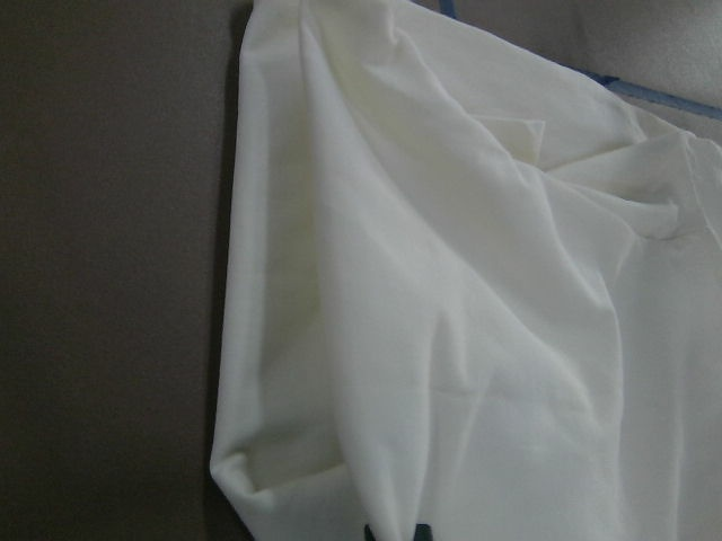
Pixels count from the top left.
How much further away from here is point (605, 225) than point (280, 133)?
~3.3 inches
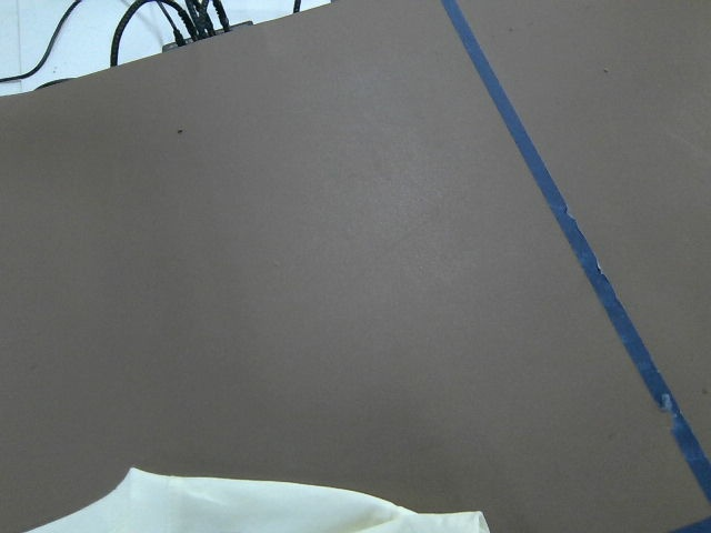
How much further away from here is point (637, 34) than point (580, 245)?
~2.3 inches
